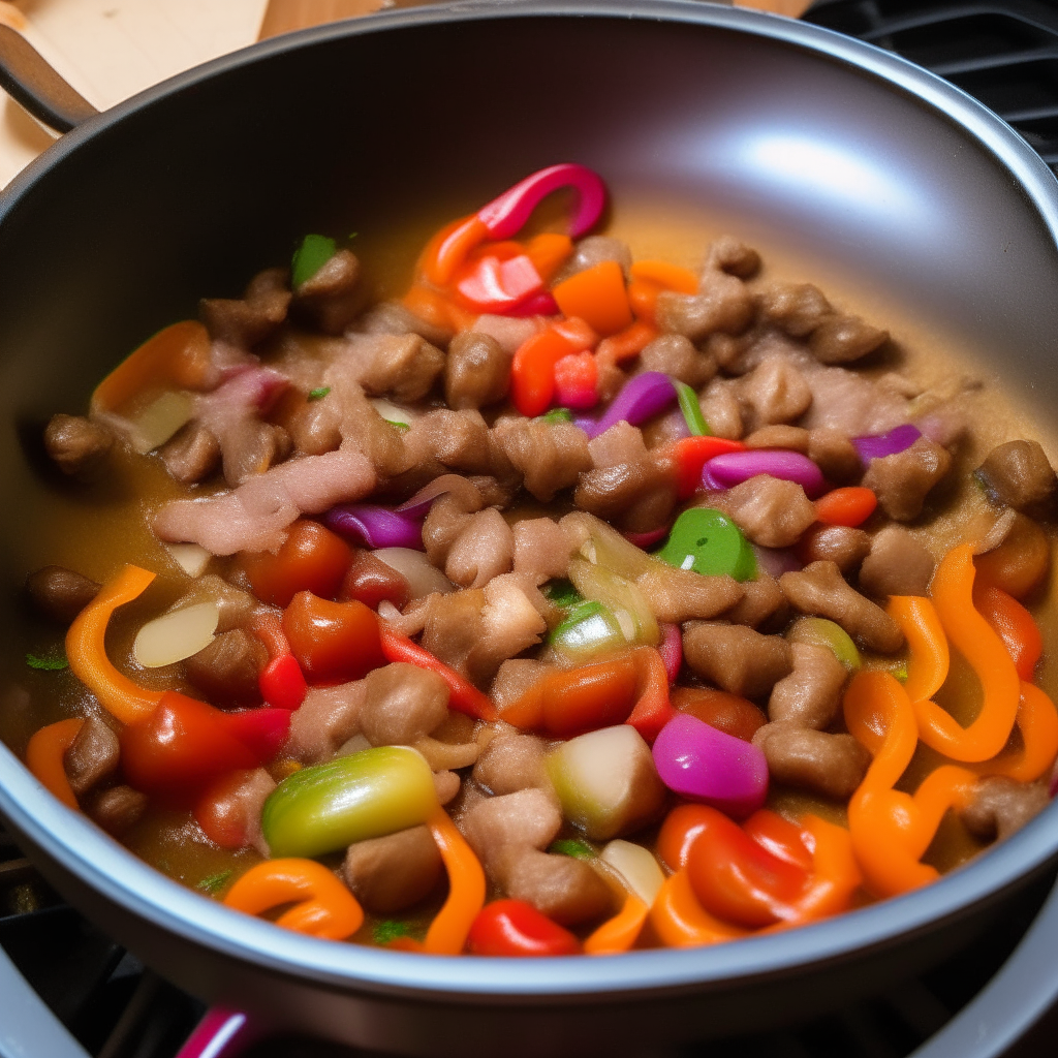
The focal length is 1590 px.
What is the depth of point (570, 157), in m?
0.508
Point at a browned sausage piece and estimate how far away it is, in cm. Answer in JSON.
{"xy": [841, 605], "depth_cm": 40.6}
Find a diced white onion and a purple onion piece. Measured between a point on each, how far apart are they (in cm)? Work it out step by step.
Diced white onion: pixel (176, 634), depth ≈ 40.2 cm
Purple onion piece: pixel (765, 465), depth ≈ 43.6 cm
Difference in the image plane ≈ 16.0 cm
Depth difference = 43.6 - 40.2 = 3.4 cm
Distance = √(difference in the image plane² + depth difference²) = √(16.0² + 3.4²) = 16.4 cm
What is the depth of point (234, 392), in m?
0.457
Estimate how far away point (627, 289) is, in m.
0.489
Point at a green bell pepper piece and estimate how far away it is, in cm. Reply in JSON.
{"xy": [348, 801], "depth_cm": 36.3}
